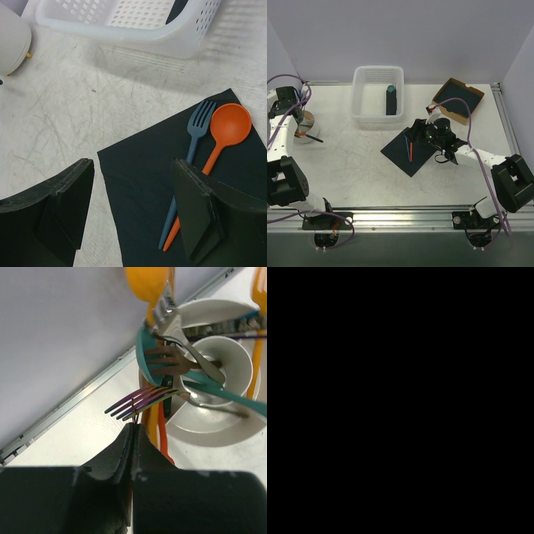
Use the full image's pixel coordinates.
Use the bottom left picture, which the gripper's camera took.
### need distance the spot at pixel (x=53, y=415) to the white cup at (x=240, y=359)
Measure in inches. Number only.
11.7

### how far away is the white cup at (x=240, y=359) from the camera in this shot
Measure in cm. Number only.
20.0

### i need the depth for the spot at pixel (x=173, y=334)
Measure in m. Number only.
0.174

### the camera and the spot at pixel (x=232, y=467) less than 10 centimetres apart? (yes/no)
no

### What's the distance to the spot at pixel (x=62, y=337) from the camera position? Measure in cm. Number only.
22.4

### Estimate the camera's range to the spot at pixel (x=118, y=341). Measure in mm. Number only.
311

